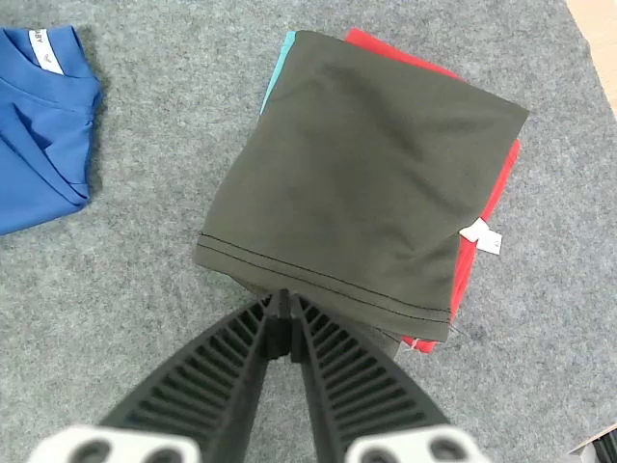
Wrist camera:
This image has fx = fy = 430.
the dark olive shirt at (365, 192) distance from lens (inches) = 10.5
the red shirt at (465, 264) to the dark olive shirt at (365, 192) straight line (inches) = 3.1
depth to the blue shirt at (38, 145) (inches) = 11.0
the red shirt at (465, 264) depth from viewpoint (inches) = 10.8
